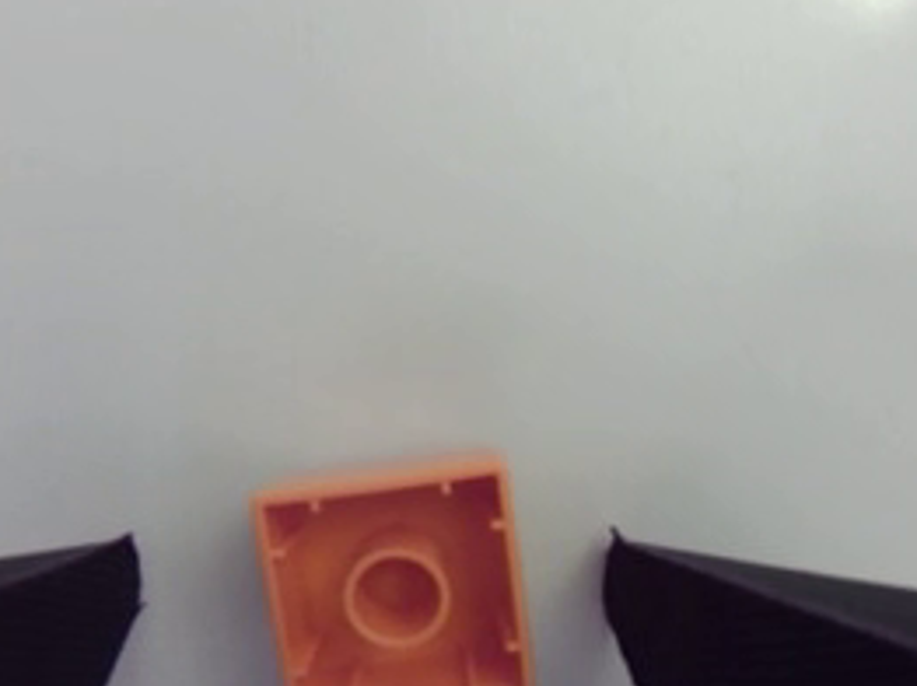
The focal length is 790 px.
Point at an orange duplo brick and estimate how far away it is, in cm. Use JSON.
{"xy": [390, 547], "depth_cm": 9.4}
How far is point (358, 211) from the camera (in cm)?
12.1
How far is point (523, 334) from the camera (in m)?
0.118
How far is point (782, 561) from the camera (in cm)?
11.4
